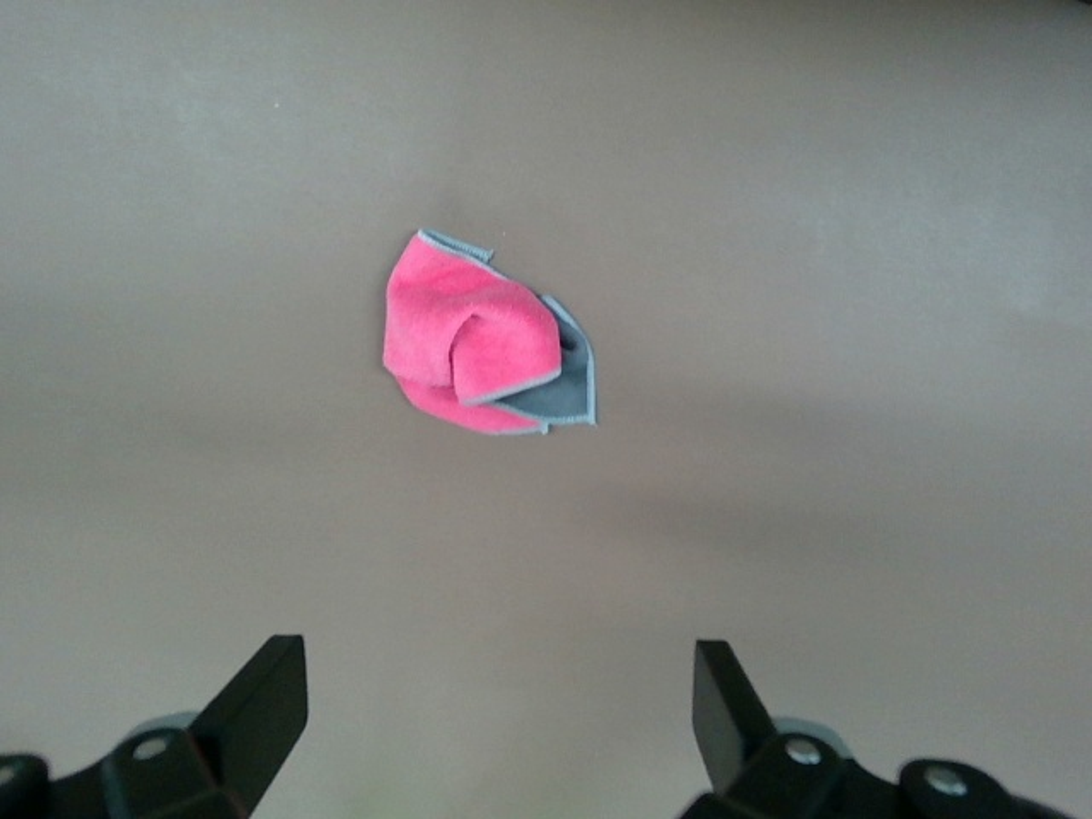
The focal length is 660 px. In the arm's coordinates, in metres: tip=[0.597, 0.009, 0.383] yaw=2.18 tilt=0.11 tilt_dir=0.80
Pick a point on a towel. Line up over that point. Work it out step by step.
Towel: at (487, 354)
Going straight down, the gripper lands at: (521, 391)
Gap right in the picture ≈ -0.024 m
Gap up in the picture ≈ 0.029 m
Picture right, in the arm's axes = (cos(yaw), sin(yaw)) = (cos(2.18), sin(2.18)) = (-0.572, 0.820)
Picture up, in the arm's axes = (-sin(yaw), cos(yaw)) = (-0.820, -0.572)
Move = gap right × picture right + gap up × picture up = -0.024 × (-0.572, 0.820) + 0.029 × (-0.820, -0.572) = (-0.010, -0.036) m
Goal = tip + move = (0.597, 0.009) + (-0.010, -0.036) = (0.587, -0.027) m
Distance to move = √((-0.010)² + (-0.036)²) = 0.037 m
Lined up before moving (within 0.02 m)? 0.037 ≥ 0.02, so no
